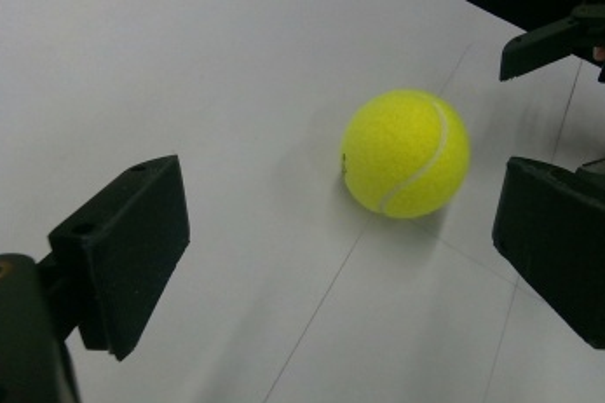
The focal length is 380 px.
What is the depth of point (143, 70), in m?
0.235
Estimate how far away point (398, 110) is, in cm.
17.6
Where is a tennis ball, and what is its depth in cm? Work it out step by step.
Pixel: (405, 142)
Endpoints: (342, 154), (468, 154)
Span in pixels = 468 - 342 = 126 px
True span ≈ 6.0 cm
Distance from the camera = focal length · true span / span in pixels = 380 · 6.0 / 126 = 18.1 cm
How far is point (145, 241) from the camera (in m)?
0.081
